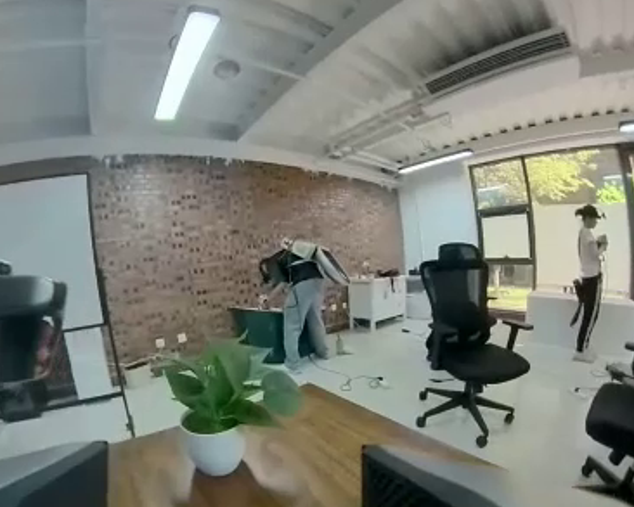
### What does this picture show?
It shows a bright room with a brick wall, a wooden table with a potted plant in front, black office chairs, and two people standing further back.

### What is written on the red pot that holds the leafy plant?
The pot is white rather than red, and no writing is visible on it.

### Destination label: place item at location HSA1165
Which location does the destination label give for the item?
The label gives location HSA1165.

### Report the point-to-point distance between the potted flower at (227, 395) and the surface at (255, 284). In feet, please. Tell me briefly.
About 10 feet.

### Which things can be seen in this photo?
A potted plant, a wooden table, office chairs, two people, a white cabinet, a whiteboard-like panel, a brick wall, windows and ceiling lights.

